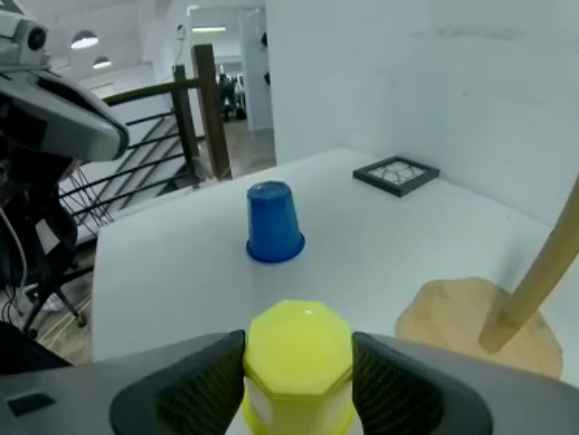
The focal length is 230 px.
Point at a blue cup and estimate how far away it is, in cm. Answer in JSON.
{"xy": [275, 236], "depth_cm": 26.0}
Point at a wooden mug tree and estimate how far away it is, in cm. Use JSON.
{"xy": [468, 316], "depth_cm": 18.0}
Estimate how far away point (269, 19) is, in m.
0.68
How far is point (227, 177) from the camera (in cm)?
218.0
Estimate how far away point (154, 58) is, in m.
3.12
